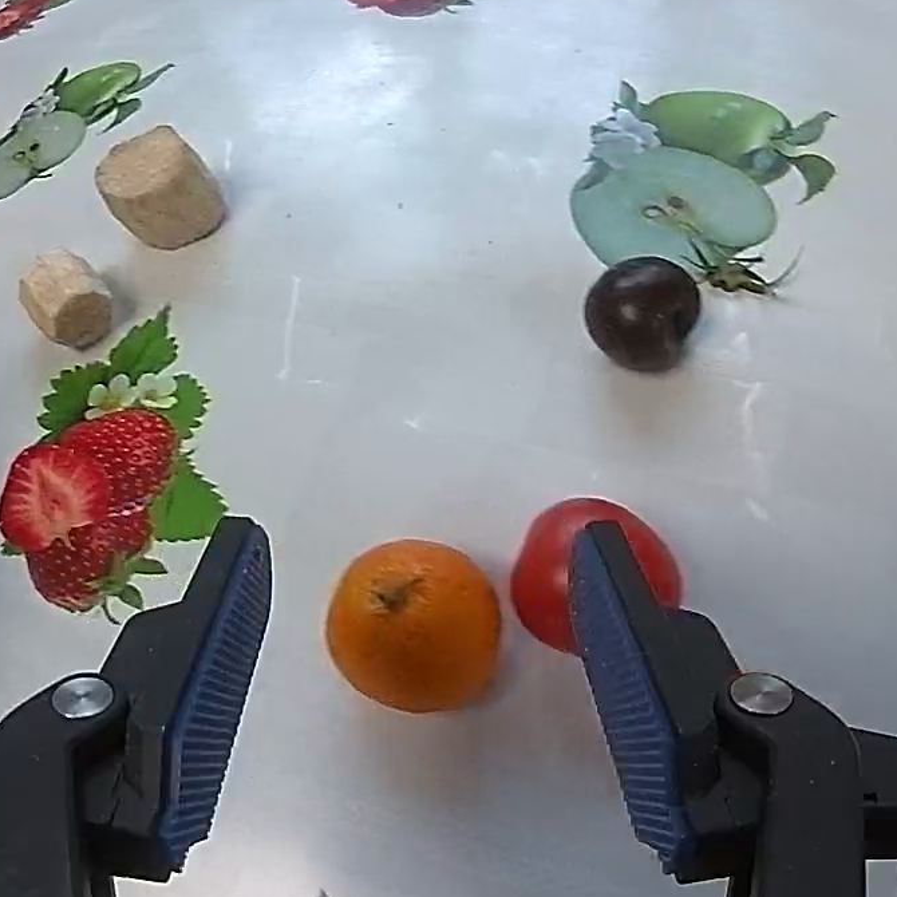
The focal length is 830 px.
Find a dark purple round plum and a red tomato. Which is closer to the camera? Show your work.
Dark purple round plum: at (641, 308), depth ≈ 19.0 cm
Red tomato: at (544, 556), depth ≈ 15.3 cm
Depths: 15.3 < 19.0
Closer to the camera: red tomato
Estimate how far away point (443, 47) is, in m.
0.308
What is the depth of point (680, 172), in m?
0.242
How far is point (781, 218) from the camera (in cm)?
22.2
